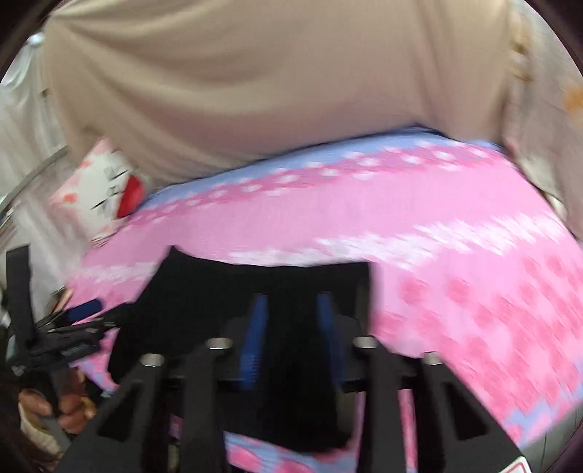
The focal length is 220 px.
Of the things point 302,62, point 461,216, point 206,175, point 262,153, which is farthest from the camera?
point 206,175

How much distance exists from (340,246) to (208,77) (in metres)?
0.470

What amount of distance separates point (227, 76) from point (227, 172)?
0.319 metres

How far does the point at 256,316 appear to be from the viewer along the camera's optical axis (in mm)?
96

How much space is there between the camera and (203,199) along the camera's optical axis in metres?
0.571

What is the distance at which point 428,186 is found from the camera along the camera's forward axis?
340mm

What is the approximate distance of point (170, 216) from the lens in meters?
0.563

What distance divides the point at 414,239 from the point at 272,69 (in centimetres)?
42.3

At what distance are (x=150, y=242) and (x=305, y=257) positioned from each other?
42.2 centimetres

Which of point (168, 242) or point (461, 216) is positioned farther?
point (168, 242)

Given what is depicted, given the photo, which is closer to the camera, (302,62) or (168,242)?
(302,62)

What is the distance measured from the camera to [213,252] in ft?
1.230

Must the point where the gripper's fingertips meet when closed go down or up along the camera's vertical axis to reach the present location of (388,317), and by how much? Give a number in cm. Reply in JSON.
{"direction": "down", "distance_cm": 3.8}

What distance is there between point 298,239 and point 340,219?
72mm

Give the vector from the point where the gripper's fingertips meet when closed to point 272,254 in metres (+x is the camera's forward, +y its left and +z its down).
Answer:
(0.201, 0.031, -0.021)

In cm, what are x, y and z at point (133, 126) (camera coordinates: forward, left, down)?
(51.3, 50.7, -37.2)

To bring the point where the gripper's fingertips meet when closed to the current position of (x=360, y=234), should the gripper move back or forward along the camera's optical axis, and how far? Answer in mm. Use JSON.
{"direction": "forward", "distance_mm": 177}

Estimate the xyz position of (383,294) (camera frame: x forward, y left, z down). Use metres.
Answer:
(0.227, -0.097, 0.054)

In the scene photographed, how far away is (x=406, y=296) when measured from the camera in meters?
0.215

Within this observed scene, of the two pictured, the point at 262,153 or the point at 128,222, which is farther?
the point at 128,222

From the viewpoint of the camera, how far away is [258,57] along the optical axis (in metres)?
0.347

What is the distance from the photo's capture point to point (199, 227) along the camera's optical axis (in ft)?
1.507

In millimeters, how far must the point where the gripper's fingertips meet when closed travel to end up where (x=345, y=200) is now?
286

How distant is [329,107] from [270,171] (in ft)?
0.733

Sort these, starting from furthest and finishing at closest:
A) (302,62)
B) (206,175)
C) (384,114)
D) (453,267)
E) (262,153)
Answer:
(206,175) > (262,153) > (384,114) > (302,62) > (453,267)

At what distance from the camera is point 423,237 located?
26.5cm

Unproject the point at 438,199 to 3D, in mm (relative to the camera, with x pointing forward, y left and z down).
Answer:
(309, -236, -72)
